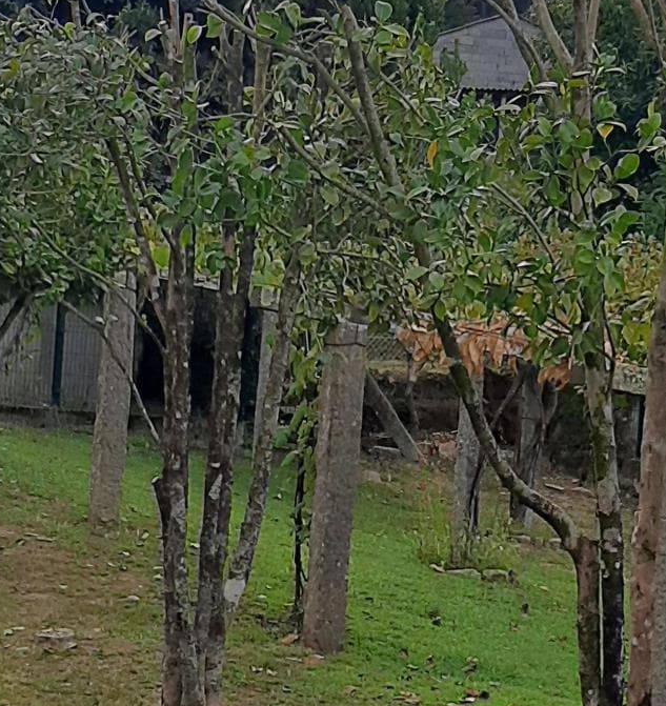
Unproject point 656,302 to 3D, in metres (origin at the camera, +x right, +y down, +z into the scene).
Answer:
(0.83, -0.13, 4.02)

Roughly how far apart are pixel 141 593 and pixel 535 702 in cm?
227

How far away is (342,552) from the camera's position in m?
7.14

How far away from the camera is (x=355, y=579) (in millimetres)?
9061

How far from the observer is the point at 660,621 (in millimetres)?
4948

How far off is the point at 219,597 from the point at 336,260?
1.36 meters

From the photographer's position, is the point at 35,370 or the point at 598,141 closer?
the point at 598,141

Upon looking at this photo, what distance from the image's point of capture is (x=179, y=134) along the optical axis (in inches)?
175

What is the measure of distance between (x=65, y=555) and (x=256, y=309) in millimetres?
7151

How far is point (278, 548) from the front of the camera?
32.2ft

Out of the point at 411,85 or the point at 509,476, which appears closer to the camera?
the point at 509,476

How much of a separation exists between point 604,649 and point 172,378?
238 centimetres

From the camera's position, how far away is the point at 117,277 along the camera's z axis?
28.3 ft

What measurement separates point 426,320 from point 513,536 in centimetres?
545

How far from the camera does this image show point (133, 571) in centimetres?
849

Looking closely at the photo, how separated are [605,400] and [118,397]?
6077 millimetres

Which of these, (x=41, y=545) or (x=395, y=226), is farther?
(x=41, y=545)

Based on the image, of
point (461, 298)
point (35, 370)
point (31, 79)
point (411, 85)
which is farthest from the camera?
point (35, 370)

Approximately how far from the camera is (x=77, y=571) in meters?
8.31

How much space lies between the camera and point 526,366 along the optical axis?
38.3ft

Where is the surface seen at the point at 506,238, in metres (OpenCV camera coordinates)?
(0.44, -0.29, 3.92)

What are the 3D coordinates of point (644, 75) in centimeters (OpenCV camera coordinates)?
(435, -388, 2195)

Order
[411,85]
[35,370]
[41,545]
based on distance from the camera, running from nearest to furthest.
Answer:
[411,85]
[41,545]
[35,370]
